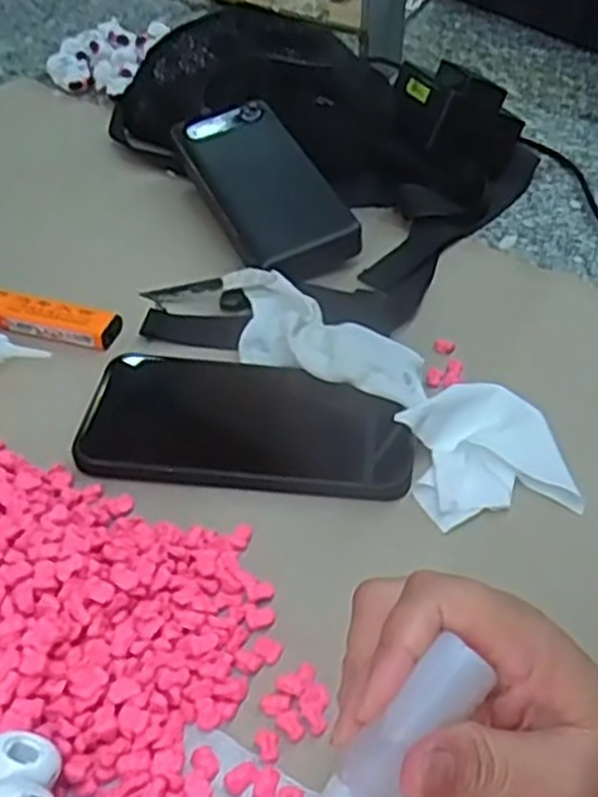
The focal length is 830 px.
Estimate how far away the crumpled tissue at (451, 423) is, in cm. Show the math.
Edge pixels: (224, 276), (582, 511)
Real span ≈ 22.7 cm
Apparent span = sqrt((582 - 224)^2 + (511 - 276)^2) = 428 px
Depth = focal length * real span / apparent span = 830 * 22.7 / 428 = 44.0 cm
